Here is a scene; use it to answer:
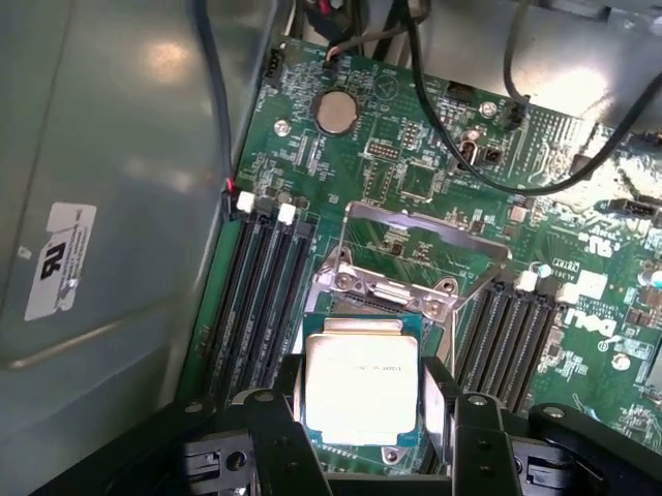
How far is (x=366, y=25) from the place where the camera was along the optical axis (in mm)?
217

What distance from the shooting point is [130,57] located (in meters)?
0.11

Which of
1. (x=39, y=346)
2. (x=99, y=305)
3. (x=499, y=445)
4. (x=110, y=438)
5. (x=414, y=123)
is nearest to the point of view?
(x=499, y=445)

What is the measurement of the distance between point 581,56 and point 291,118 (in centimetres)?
15.3

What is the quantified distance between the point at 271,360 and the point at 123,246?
0.350ft

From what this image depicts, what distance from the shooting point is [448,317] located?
20.5 cm

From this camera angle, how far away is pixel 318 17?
0.569 ft

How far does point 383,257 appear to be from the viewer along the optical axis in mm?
209

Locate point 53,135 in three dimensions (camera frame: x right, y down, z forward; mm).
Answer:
(-62, -26, 91)

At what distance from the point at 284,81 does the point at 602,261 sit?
0.601 feet

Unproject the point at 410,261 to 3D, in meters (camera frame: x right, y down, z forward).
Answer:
(0.041, 0.005, 0.208)

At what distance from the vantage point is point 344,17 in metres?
0.17

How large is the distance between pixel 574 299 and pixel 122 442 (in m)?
0.19

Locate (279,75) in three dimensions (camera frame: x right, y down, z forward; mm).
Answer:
(-26, -89, 205)

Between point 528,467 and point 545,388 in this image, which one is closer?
point 528,467

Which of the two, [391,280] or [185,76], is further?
[391,280]

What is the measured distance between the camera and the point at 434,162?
0.666 feet

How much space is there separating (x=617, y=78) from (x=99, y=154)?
239 mm

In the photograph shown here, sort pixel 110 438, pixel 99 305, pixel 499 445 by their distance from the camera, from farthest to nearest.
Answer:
pixel 110 438 → pixel 99 305 → pixel 499 445

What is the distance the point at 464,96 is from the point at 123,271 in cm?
16.9

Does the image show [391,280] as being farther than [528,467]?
Yes

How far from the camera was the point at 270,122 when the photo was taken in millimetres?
208

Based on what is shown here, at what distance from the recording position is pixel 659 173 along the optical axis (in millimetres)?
195
